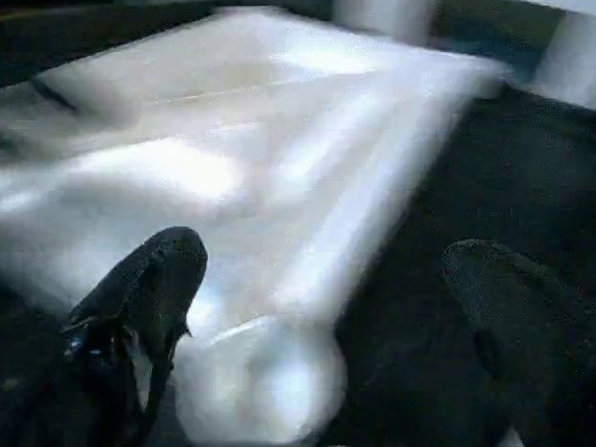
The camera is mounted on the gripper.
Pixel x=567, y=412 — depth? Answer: Roughly 6.3 centimetres
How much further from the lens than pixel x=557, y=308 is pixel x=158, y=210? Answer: Roughly 18.9 centimetres
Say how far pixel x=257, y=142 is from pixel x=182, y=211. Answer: Roughly 11.5 centimetres
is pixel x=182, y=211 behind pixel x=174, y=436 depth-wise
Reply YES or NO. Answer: YES
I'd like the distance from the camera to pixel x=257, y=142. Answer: Roughly 34.5 centimetres
